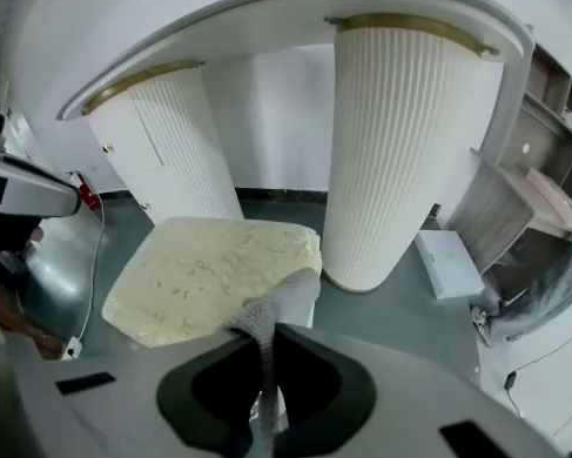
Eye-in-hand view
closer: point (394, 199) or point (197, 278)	Point (197, 278).
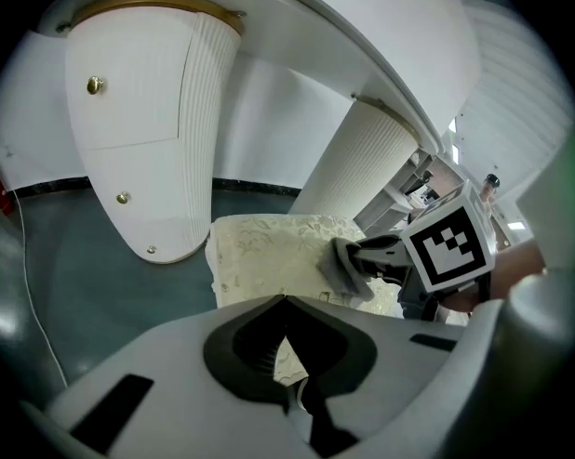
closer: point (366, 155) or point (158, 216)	Point (158, 216).
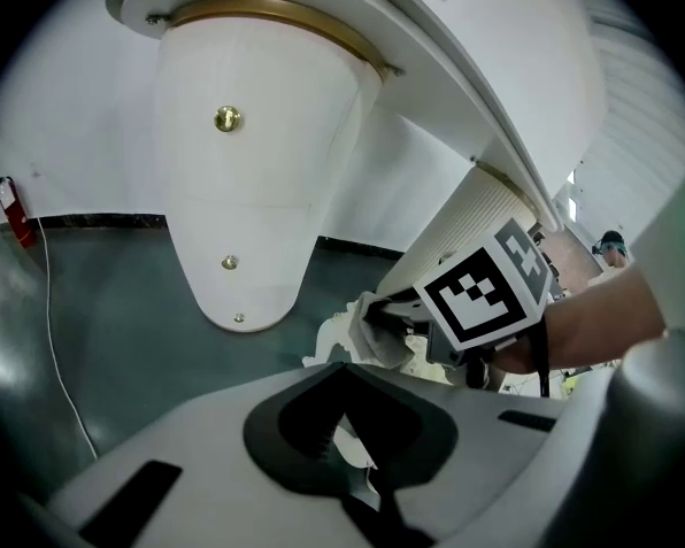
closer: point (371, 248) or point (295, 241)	Point (295, 241).
